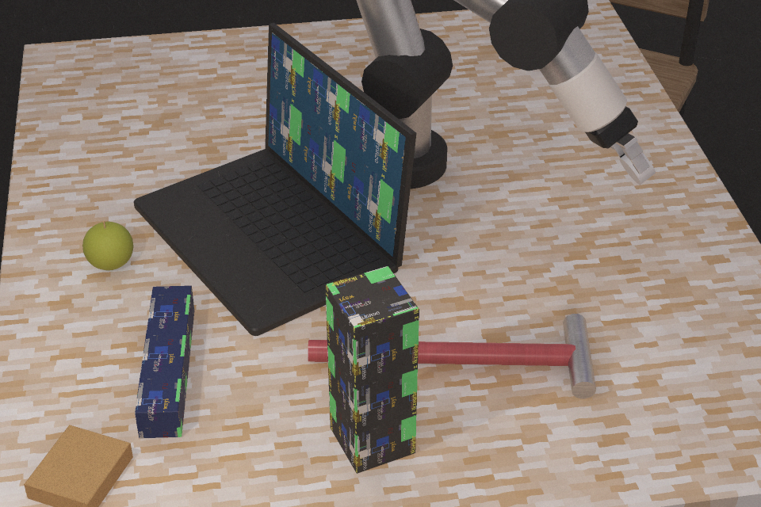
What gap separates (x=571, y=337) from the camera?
4.742ft

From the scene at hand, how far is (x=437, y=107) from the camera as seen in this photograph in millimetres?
1857

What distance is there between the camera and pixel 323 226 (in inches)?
63.75

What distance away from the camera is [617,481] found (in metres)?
1.314

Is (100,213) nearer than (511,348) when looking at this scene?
No

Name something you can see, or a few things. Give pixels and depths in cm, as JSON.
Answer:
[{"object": "box", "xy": [372, 367], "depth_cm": 123.4}]

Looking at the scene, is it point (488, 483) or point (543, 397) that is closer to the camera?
point (488, 483)

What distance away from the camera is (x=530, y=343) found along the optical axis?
56.67 inches

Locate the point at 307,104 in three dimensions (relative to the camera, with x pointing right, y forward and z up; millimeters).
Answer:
(-93, 1625, 189)

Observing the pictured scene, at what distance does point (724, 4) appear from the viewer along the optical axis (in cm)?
371.1

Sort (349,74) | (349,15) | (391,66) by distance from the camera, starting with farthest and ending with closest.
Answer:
1. (349,15)
2. (349,74)
3. (391,66)

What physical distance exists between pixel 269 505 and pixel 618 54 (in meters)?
1.007

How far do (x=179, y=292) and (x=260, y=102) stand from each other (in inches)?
18.63

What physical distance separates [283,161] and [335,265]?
0.749ft

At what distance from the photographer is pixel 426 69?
1612 millimetres

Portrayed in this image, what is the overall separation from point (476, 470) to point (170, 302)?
407mm

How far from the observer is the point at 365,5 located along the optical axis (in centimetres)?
158.1

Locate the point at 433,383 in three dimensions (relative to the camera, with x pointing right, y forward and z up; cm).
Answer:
(5.9, 142.3, -14.5)
